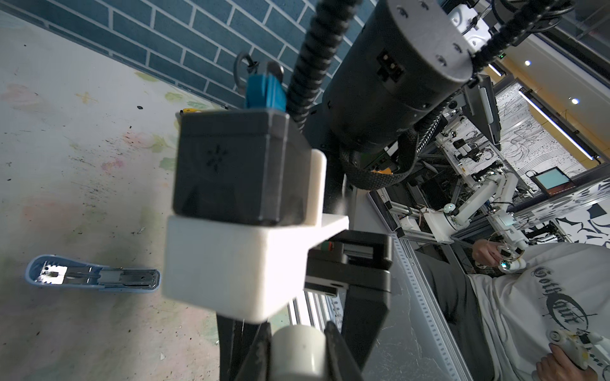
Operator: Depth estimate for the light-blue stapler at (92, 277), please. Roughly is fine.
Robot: 23cm
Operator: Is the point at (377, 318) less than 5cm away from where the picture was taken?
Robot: No
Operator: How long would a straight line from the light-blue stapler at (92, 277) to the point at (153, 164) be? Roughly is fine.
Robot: 18cm
